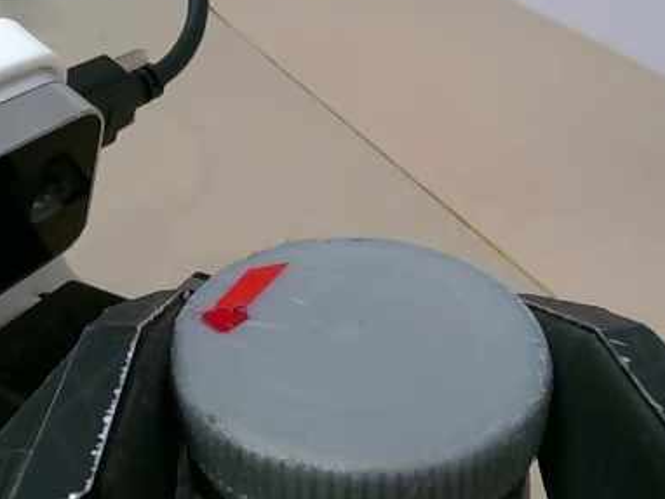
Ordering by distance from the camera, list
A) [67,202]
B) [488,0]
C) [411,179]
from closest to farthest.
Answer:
1. [67,202]
2. [411,179]
3. [488,0]

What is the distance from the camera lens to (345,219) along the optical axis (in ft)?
1.36

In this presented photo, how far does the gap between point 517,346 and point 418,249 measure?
0.02m

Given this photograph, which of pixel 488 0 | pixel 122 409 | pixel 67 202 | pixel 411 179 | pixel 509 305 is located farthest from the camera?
pixel 488 0

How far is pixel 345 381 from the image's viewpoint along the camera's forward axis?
0.08 metres

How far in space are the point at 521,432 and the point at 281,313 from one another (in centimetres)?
3.3

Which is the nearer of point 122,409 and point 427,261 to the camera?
point 122,409

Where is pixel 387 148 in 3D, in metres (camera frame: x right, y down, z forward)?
(0.039, -0.072, 0.496)

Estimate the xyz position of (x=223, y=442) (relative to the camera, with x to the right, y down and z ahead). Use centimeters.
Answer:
(-1.2, 2.1, 7.3)

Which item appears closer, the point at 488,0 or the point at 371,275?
the point at 371,275

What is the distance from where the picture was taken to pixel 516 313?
90 mm

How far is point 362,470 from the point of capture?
7.0 centimetres

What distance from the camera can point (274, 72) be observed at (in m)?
0.57

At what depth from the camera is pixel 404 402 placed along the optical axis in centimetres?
7.7

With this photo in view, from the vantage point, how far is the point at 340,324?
0.09 metres

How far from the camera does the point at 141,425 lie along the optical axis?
0.07 meters

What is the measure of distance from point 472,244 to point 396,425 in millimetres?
353

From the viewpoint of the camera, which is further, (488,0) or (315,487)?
(488,0)

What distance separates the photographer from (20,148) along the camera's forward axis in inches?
4.45

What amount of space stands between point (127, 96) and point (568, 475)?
0.12 metres

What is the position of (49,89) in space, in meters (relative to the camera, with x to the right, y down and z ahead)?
(-0.052, -0.030, 0.124)
